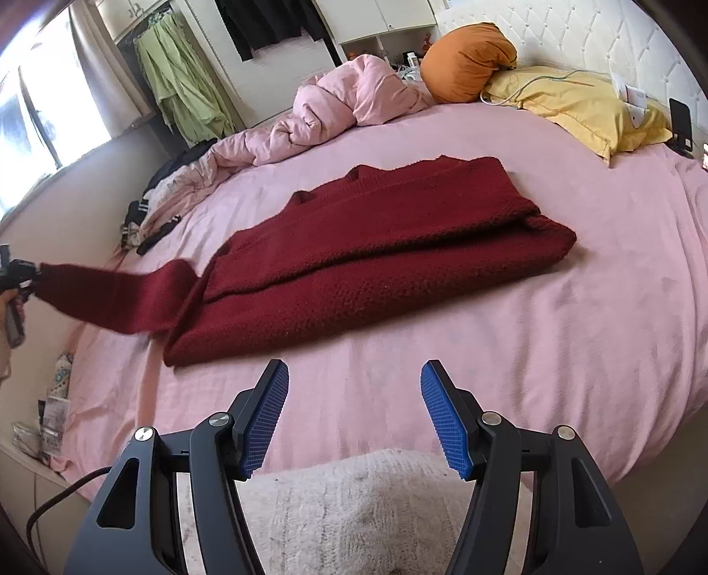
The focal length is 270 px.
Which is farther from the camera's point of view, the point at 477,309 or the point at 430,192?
the point at 430,192

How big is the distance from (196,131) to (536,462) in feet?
5.787

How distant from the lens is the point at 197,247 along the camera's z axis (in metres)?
0.572

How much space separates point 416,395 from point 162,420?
0.322 metres

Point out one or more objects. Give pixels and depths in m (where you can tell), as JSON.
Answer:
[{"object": "pink bed sheet", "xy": [575, 354], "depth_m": 0.159}, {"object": "dark red knitted sweater", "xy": [376, 248], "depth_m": 0.290}, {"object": "rumpled pink duvet", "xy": [345, 102], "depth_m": 0.716}, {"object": "yellow pillow", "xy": [575, 102]}, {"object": "white fluffy cloth", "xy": [354, 509], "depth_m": 0.113}, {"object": "orange cushion", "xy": [465, 62]}]

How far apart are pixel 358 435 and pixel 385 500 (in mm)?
76

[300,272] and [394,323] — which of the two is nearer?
[394,323]

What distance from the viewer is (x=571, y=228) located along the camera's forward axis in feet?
0.772

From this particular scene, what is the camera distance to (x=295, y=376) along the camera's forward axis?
0.829 ft

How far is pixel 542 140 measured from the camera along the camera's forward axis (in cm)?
37.9

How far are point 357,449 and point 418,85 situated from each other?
1.018 m

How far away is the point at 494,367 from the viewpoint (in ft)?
0.610

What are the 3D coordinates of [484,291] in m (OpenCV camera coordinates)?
(0.123, -0.005, 0.233)

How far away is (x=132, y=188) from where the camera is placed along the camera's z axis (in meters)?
1.013

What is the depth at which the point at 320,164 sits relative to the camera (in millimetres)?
644

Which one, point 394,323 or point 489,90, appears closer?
point 394,323

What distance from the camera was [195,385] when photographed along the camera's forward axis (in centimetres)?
29.2

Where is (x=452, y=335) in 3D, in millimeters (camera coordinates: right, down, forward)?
(86, 33, 220)
